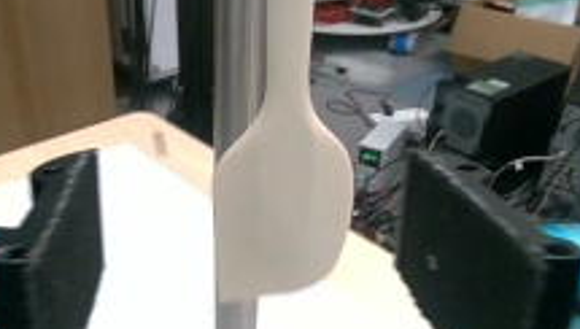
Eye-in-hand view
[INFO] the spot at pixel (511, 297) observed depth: 8 centimetres
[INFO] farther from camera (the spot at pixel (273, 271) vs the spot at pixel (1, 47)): the spot at pixel (1, 47)
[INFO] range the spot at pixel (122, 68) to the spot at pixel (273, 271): 231 centimetres
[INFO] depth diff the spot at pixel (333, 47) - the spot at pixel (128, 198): 248 centimetres
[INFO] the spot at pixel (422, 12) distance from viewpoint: 317 centimetres
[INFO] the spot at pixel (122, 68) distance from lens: 235 centimetres
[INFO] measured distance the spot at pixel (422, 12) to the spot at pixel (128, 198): 285 centimetres
